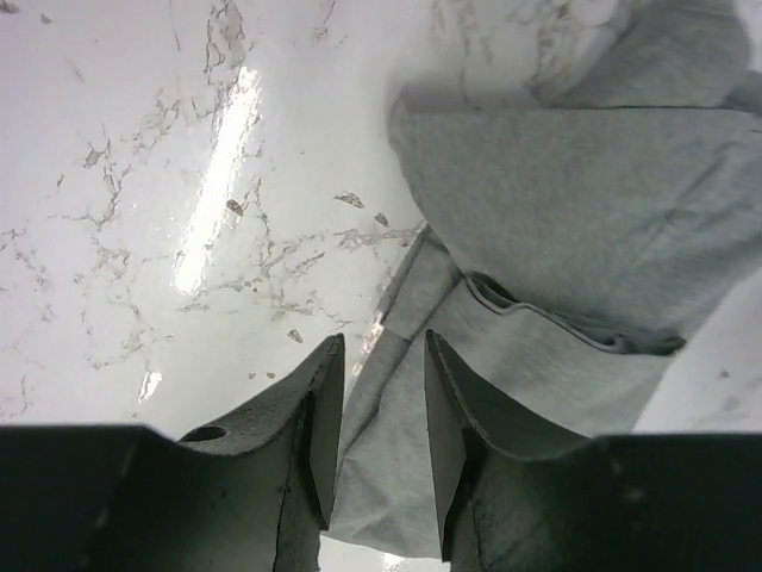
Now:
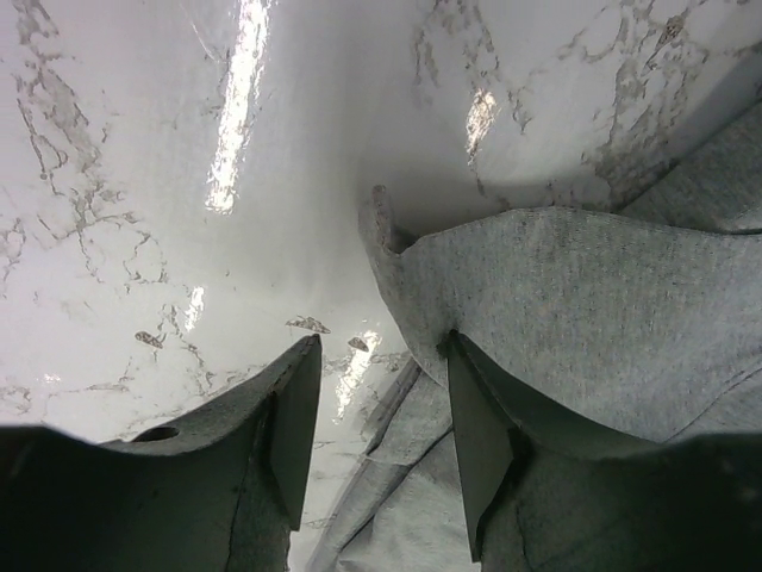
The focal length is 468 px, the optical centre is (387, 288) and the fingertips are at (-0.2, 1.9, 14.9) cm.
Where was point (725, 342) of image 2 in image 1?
[621, 220]
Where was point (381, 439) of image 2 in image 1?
[391, 306]
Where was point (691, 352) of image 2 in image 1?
[598, 219]
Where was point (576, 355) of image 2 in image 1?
[528, 220]
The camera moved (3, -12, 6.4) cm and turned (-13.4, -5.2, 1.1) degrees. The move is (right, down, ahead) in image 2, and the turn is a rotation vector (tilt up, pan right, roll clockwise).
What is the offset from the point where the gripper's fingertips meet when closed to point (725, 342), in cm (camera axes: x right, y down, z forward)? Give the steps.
Match in image 1: (621, 220)
Lens distortion: small
With the camera's turn undone = (621, 220) rotated by (13.4, 5.2, -1.1) degrees = (693, 89)
Parallax in y = 89 - 342 = -253 px
Pixels from centre = 89 - 288 = -199 px
Depth = (focal length × move down - pixels from centre × move ahead) / parallax = (468 × (-12) - (-199) × 6.4) / (-253) = (-5616 - (-1273.6)) / (-253) = -4342.4 / (-253) = 17.2 cm
Right of the camera ≈ 12.6 cm
Down from the camera ≈ 2.0 cm
Offset = (right, down, depth) - fingertips = (12.6, 2.0, 17.2) - (-0.2, 1.9, 14.9) = (12.8, 0.1, 2.3) cm
If I closed now, would that point be between the fingertips? no
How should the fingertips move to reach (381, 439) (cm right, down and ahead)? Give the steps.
Match in image 1: (391, 306)
Lens distortion: small
With the camera's turn undone = (391, 306) rotated by (13.4, 5.2, -1.1) degrees = (434, 195)
Parallax in y = 195 - 439 = -244 px
Pixels from centre = 195 - 288 = -93 px
Depth = (focal length × move down - pixels from centre × move ahead) / parallax = (468 × (-12) - (-93) × 6.4) / (-244) = (-5616 - (-595.2)) / (-244) = -5020.8 / (-244) = 20.6 cm
Right of the camera = (x - centre x) × depth / focal length = (381 - 387) × 20.6 / 468 = -0.3 cm
Down from the camera = (y - centre y) × depth / focal length = (439 - 288) × 20.6 / 468 = 6.6 cm
Offset = (right, down, depth) - fingertips = (-0.3, 6.6, 20.6) - (-0.2, 1.9, 14.9) = (-0.1, 4.7, 5.7) cm
If I closed now, would that point be between the fingertips? no
